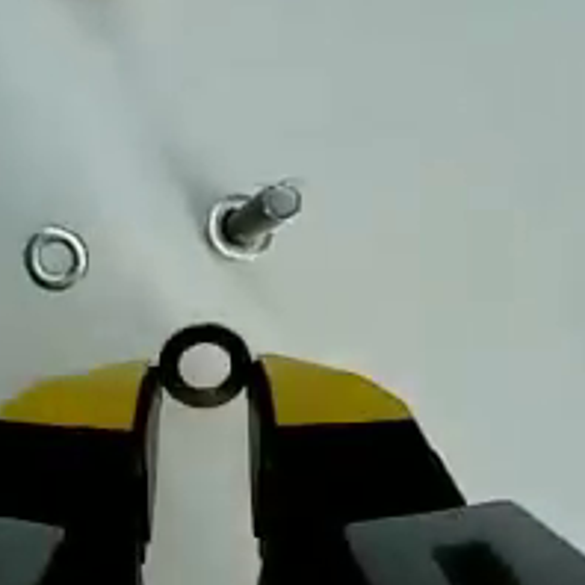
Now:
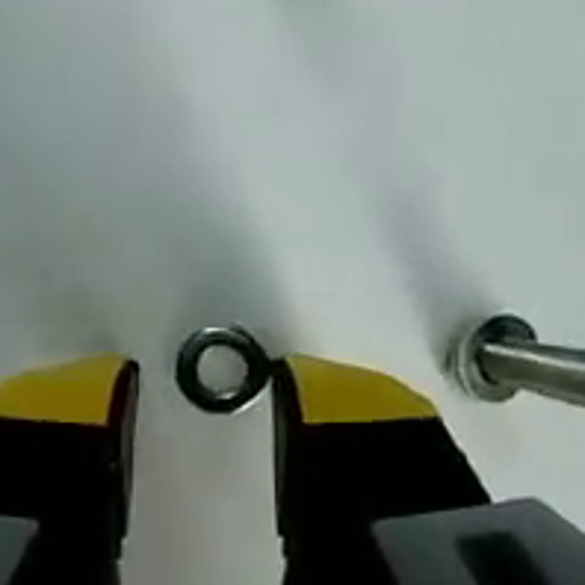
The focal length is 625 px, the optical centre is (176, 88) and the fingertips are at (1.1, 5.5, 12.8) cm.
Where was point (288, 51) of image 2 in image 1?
[88, 50]
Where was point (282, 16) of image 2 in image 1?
[80, 22]
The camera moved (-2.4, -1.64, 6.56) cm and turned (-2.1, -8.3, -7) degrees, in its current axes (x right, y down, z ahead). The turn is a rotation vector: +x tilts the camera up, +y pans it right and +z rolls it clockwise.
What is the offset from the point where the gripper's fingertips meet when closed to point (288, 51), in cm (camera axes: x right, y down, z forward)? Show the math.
Same point in image 1: (88, 50)
Lens distortion: small
Without the rotation = (88, 50) rotated by (2.1, 8.3, 7) degrees = (185, 23)
Parallax in x = 185 - 288 = -103 px
Pixels from centre = 185 - 176 = 9 px
Depth = (focal length * move right - pixels from centre * move ahead) / parallax = (625 * (-2.4) - 9 * 6.56) / (-103) = (-1500 - 59.04) / (-103) = -1559.04 / (-103) = 15.1 cm
Right of the camera = (x - centre x) * depth / focal length = (288 - 176) * 15.1 / 625 = 2.7 cm
Down from the camera = (y - centre y) * depth / focal length = (51 - 88) * 15.1 / 625 = -0.9 cm
From the fingertips = (right, down, depth) - fingertips = (2.7, -0.9, 15.1) - (1.1, 5.5, 12.8) = (1.6, -6.4, 2.3) cm
Would closing now pinch that exact spot? no
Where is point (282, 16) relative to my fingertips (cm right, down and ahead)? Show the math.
Same point in image 1: (80, 22)
Lens distortion: small
Without the rotation = (80, 22) rotated by (2.1, 8.3, 7) degrees = (181, -6)
Parallax in x = 181 - 282 = -101 px
Pixels from centre = 181 - 176 = 5 px
Depth = (focal length * move right - pixels from centre * move ahead) / parallax = (625 * (-2.4) - 5 * 6.56) / (-101) = (-1500 - 32.8) / (-101) = -1532.8 / (-101) = 15.2 cm
Right of the camera = (x - centre x) * depth / focal length = (282 - 176) * 15.2 / 625 = 2.6 cm
Down from the camera = (y - centre y) * depth / focal length = (16 - 88) * 15.2 / 625 = -1.8 cm
From the fingertips = (right, down, depth) - fingertips = (2.6, -1.8, 15.2) - (1.1, 5.5, 12.8) = (1.5, -7.3, 2.4) cm
Would closing now pinch that exact spot? no
